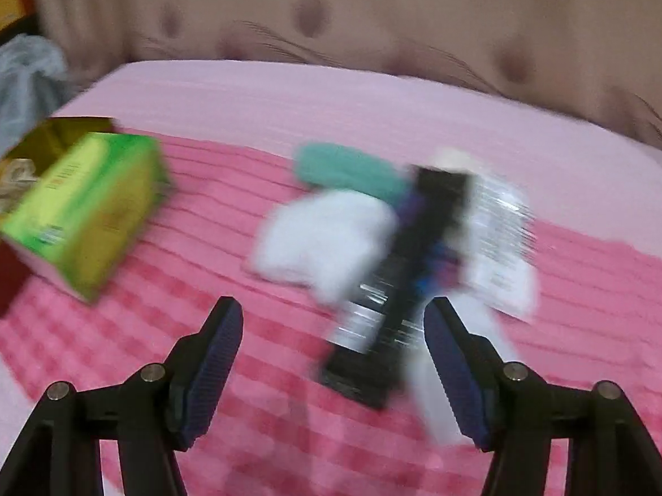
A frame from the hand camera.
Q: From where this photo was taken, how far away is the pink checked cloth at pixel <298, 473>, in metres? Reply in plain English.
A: The depth of the pink checked cloth at pixel <298, 473> is 0.13m.
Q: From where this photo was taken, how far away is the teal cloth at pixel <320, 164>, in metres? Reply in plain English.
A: The depth of the teal cloth at pixel <320, 164> is 0.23m.
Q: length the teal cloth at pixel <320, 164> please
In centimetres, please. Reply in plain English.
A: The physical length of the teal cloth at pixel <320, 164> comes to roughly 8cm.
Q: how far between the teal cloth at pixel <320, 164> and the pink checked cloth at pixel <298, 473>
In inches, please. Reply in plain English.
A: The direct distance between the teal cloth at pixel <320, 164> and the pink checked cloth at pixel <298, 473> works out to 7in.
